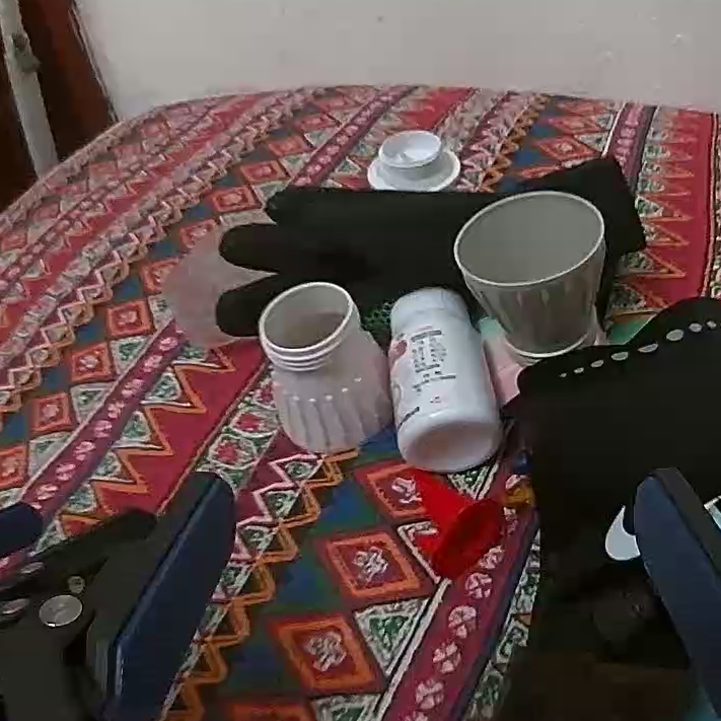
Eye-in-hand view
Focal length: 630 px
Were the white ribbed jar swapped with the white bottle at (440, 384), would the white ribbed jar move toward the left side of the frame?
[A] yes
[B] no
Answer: B
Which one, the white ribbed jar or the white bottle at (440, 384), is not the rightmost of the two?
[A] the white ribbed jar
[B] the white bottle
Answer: A
